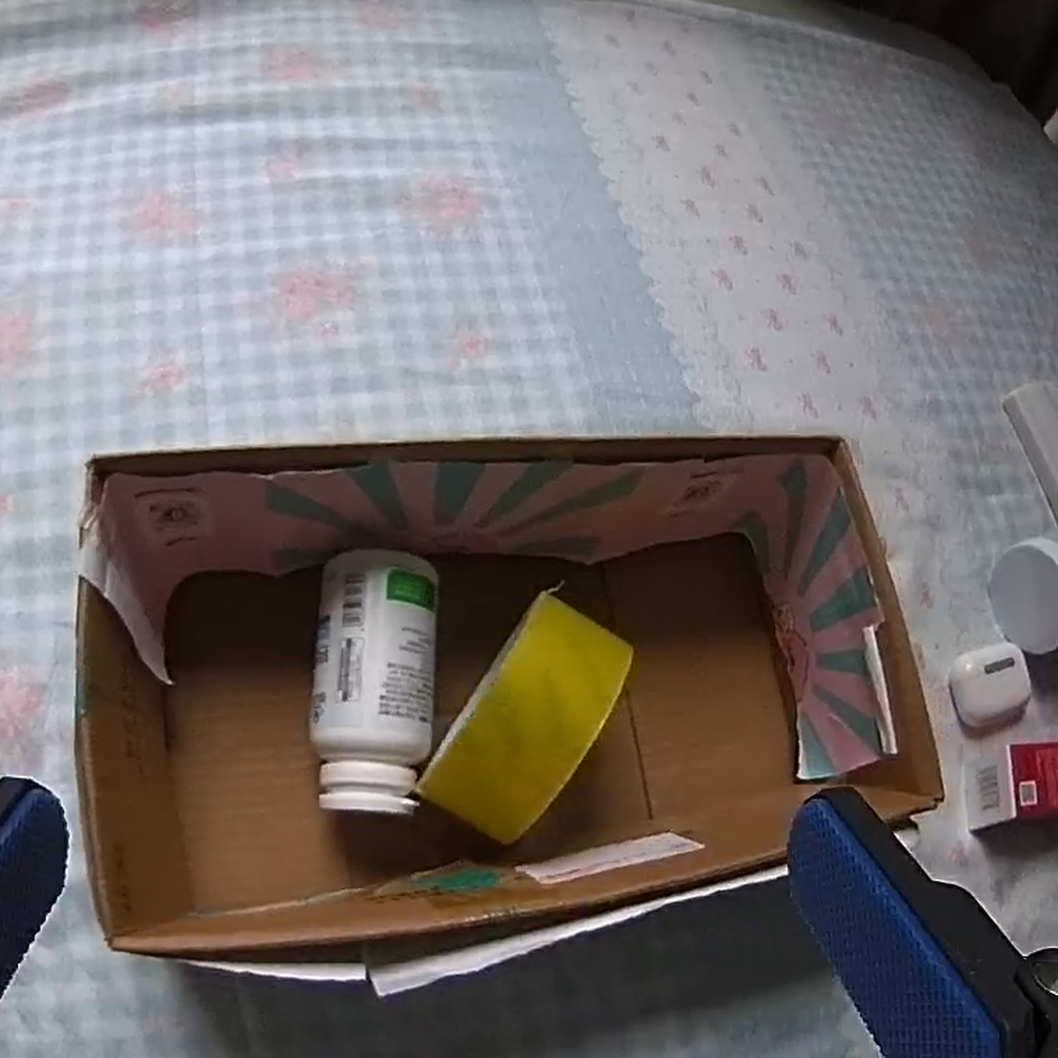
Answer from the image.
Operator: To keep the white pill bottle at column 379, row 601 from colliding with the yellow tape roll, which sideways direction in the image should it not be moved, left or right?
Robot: right
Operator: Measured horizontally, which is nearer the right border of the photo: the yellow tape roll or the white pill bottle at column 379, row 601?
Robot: the yellow tape roll
